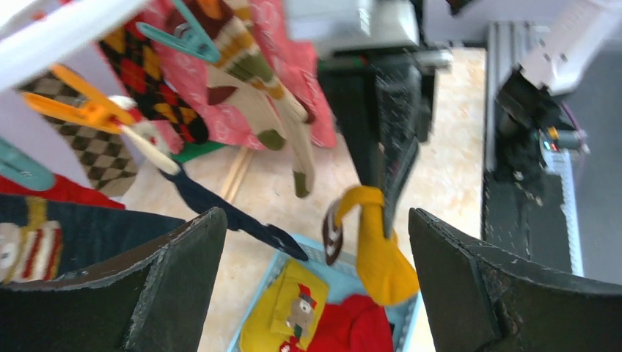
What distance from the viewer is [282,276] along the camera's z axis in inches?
18.55

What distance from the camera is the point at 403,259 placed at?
252 mm

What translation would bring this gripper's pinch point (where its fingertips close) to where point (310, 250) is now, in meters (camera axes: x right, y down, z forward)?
(-0.008, 0.093, 0.332)

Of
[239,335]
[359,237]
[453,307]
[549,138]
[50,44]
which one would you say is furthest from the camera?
[549,138]

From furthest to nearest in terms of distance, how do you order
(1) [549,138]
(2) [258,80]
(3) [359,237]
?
(1) [549,138], (2) [258,80], (3) [359,237]

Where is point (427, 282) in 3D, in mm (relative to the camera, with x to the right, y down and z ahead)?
(43, 42, 123)

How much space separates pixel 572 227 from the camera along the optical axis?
479 mm

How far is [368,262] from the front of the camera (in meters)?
0.24

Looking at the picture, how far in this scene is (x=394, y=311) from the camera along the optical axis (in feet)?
1.54

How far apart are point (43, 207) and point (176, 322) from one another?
0.785 feet

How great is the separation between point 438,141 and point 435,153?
0.096ft

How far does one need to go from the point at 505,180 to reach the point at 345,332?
0.36 m

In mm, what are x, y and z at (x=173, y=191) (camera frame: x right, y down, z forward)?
(-301, 31, 665)

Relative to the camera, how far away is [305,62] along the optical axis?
1.538 ft

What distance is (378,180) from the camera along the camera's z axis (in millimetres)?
215

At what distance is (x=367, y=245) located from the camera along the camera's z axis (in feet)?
0.78

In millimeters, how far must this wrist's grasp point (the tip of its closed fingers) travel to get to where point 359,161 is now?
76

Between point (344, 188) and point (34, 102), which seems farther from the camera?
point (344, 188)

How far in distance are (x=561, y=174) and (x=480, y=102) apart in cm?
19.6

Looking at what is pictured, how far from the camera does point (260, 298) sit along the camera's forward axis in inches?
17.74

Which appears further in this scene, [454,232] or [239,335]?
[239,335]

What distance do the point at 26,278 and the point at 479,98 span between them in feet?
2.35

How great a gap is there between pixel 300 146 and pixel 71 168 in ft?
1.59

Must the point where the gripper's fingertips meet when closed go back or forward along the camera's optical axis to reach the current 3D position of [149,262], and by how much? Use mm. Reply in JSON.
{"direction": "back", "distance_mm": 65}

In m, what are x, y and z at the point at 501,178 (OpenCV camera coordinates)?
(0.316, 0.004, 0.537)

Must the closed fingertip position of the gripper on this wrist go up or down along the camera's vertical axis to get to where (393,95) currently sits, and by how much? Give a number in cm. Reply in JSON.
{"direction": "up", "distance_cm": 6.5}

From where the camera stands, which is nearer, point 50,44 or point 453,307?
point 453,307
